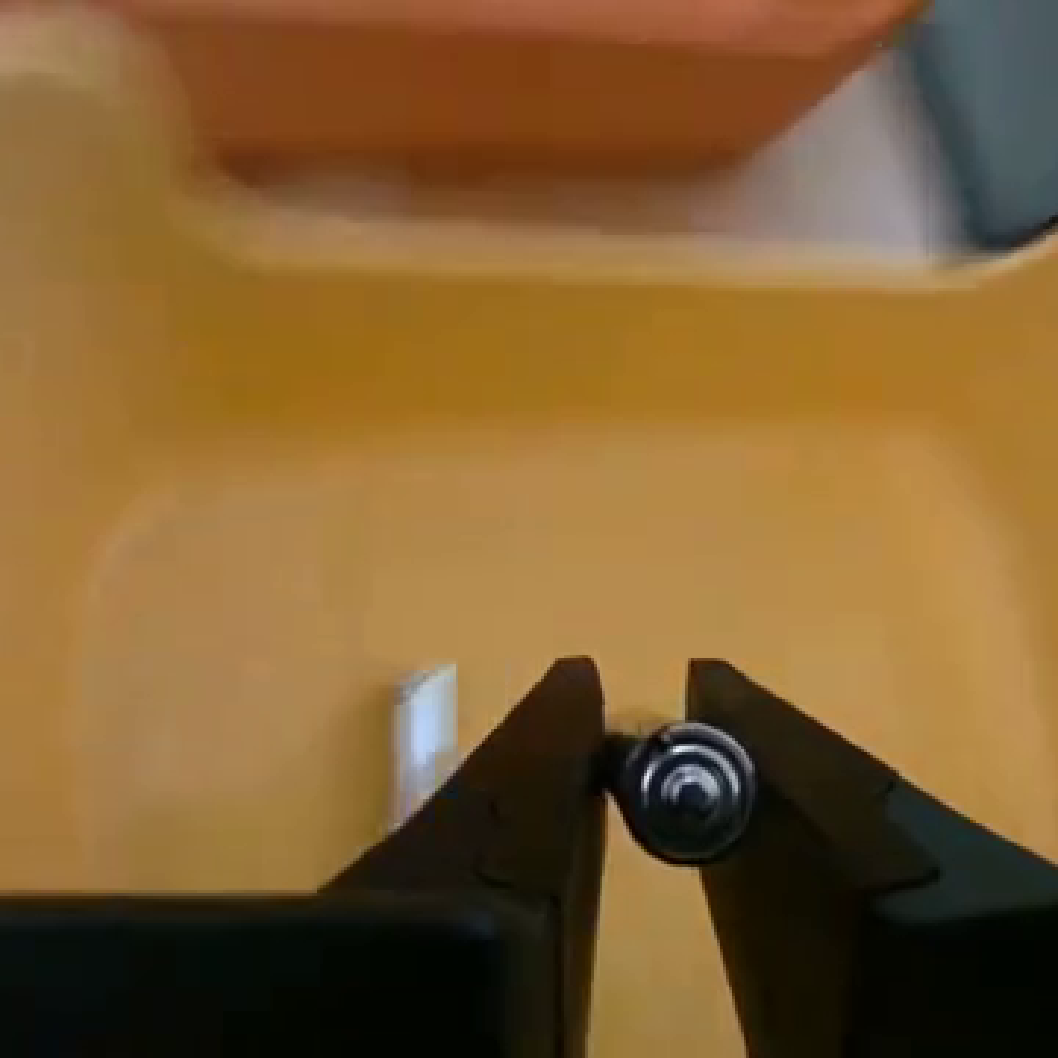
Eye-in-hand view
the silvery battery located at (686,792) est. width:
1 cm.
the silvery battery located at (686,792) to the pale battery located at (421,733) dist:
9 cm.
